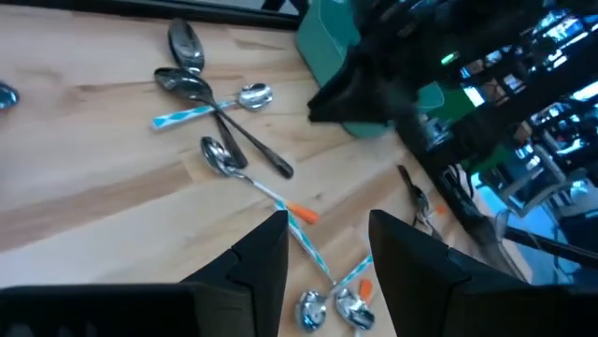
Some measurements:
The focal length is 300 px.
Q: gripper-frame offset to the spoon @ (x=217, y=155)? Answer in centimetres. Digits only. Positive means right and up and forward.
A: -10, -4, 21
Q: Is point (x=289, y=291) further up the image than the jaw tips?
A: no
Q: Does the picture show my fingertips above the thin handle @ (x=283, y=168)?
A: no
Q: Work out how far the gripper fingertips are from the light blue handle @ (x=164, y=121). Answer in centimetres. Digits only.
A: 26
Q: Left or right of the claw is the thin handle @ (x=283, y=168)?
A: left
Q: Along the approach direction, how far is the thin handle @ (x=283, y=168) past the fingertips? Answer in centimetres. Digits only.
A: 27
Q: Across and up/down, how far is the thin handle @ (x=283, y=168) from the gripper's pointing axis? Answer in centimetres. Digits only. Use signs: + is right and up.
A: -3, -7
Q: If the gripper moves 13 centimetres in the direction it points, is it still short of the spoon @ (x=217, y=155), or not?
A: yes
